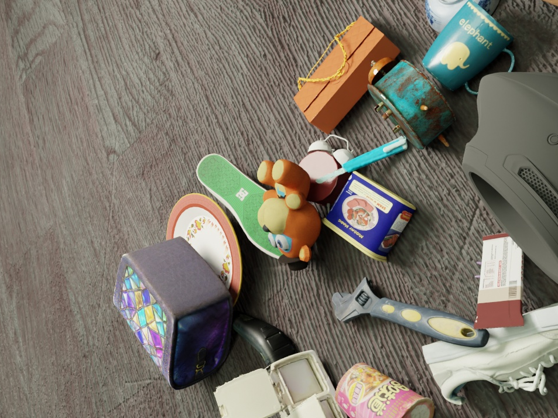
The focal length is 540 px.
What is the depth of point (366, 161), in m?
0.811
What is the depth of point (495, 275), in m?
0.652
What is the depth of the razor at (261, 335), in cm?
89.7
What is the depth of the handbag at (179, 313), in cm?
94.3
